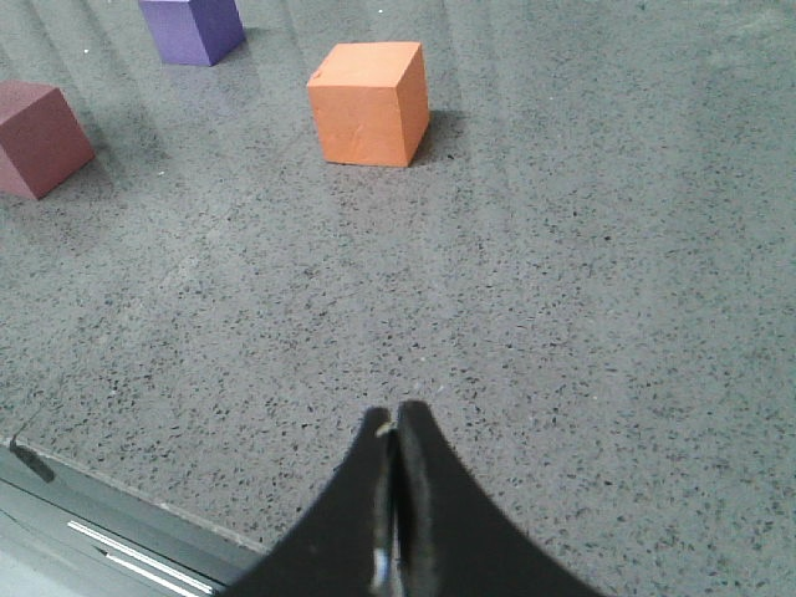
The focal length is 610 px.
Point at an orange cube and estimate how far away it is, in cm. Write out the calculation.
Position in the image: (368, 96)
Opposite edges: (368, 44), (368, 164)
Size in the image = 164 - 44 = 120 px
Actual size ~ 8.0 cm
Depth = focal length * actual size / size in the image = 610 * 8.0 / 120 = 40.7 cm
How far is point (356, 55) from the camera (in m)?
0.410
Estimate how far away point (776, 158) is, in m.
0.366
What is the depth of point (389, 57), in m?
0.400
